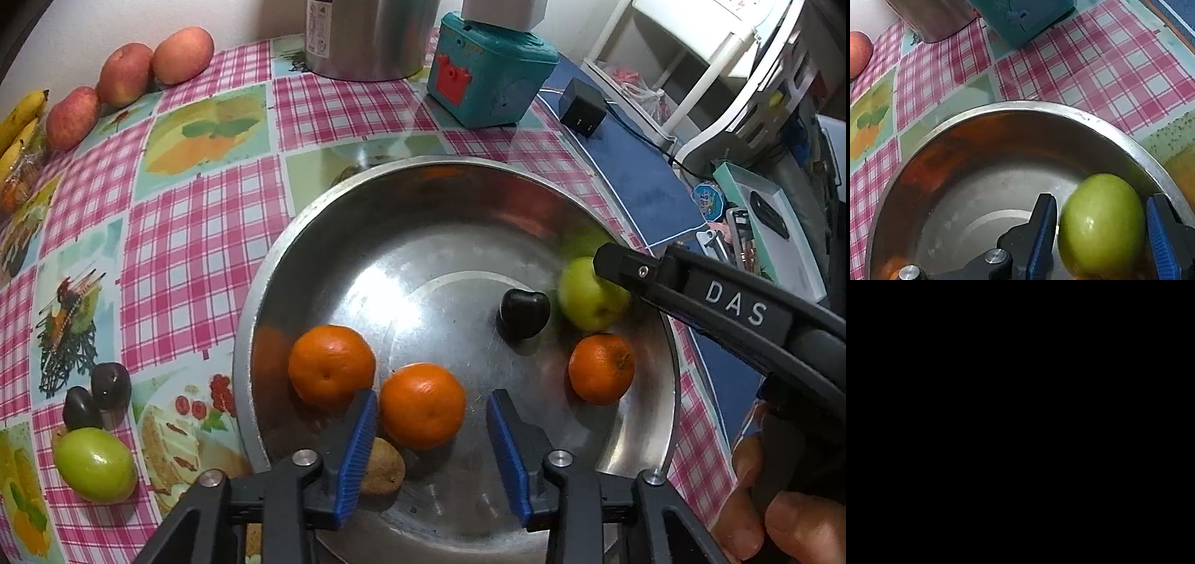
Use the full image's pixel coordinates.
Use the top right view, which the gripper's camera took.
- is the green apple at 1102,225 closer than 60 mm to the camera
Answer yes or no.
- No.
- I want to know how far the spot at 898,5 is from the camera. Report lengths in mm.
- 267 mm, roughly.
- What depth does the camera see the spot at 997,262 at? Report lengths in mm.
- It's 79 mm away.
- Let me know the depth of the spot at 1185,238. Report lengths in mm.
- Its depth is about 77 mm.
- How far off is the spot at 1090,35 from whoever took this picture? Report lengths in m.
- Close to 0.207 m.
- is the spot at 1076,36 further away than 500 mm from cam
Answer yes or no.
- No.
